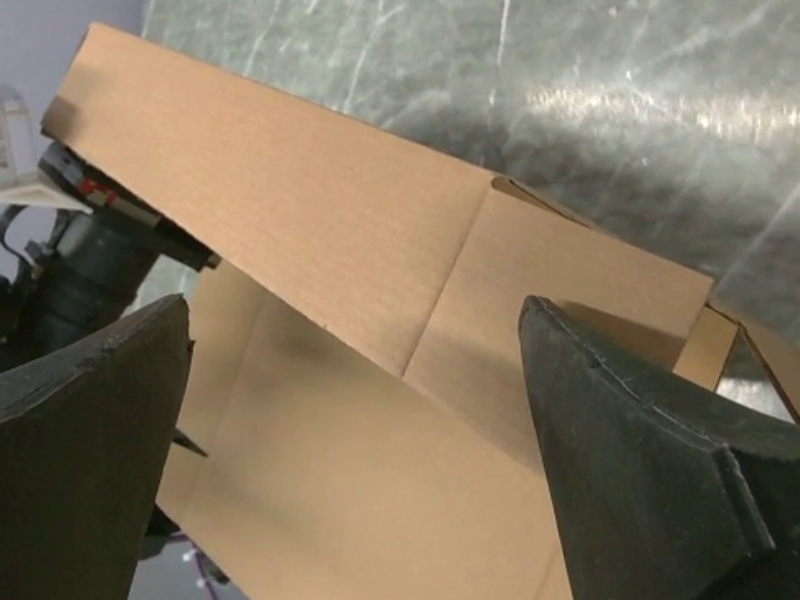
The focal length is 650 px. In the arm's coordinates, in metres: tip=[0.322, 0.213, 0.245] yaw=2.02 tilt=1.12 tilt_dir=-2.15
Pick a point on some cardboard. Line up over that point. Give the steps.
Cardboard: pixel (367, 493)
Spot straight below the gripper: (442, 304)
Offset right in the picture: about -0.182 m
Offset up in the picture: about -0.140 m
Picture right, in the arm's axes = (cos(yaw), sin(yaw)) = (cos(2.02), sin(2.02)) = (-0.434, 0.901)
Picture up, in the arm's axes = (-sin(yaw), cos(yaw)) = (-0.901, -0.434)
Move = offset right * picture right + offset up * picture up = -0.182 * (-0.434, 0.901) + (-0.140) * (-0.901, -0.434) = (0.205, -0.103) m
Goal = tip + move = (0.322, 0.213) + (0.205, -0.103) = (0.527, 0.110) m
Length of the move = sqrt(0.205^2 + (-0.103)^2) = 0.229 m
Already lined up (within 0.02 m)? 0.229 >= 0.02, so no
